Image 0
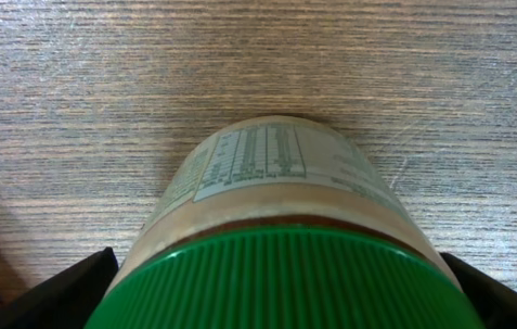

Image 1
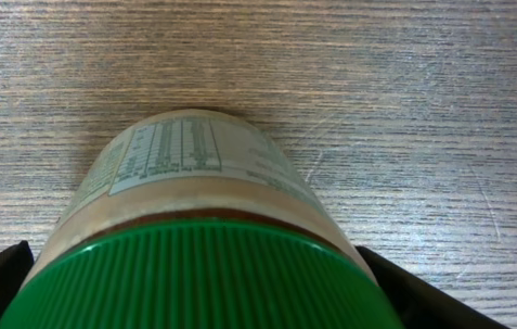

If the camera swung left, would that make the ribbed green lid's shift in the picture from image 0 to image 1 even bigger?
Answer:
no
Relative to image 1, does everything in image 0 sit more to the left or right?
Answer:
right
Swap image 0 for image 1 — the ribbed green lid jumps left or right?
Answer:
left
